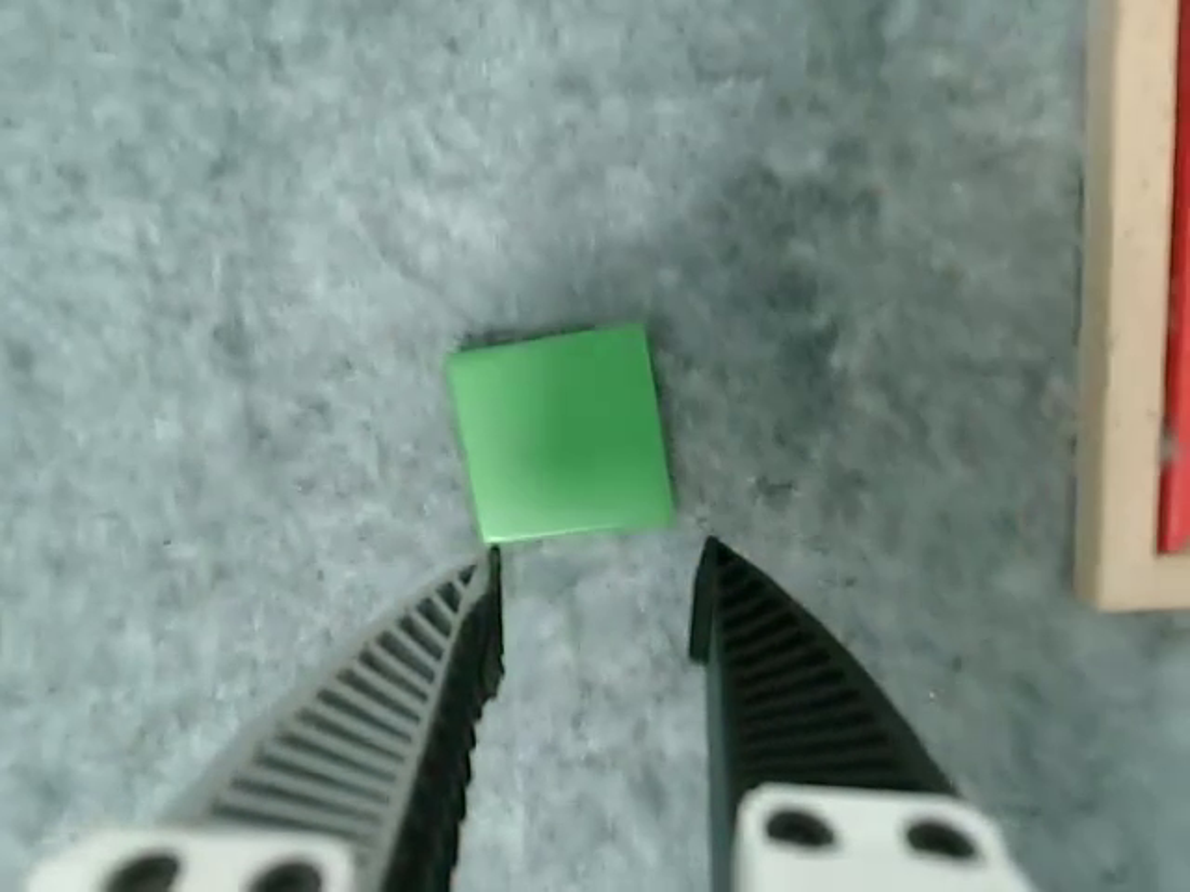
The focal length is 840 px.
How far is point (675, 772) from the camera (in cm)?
16.3
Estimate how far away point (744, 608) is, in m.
0.11
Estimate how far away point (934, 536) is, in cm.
15.2
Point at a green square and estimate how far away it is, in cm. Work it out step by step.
Pixel: (564, 430)
Edges: (462, 450), (663, 422)
Size in the image = √((663 - 462)² + (450 - 422)²) = 203 px
Physical size ≈ 3.5 cm
Distance from the camera = focal length · physical size / size in the image = 840 · 3.5 / 203 = 14.5 cm
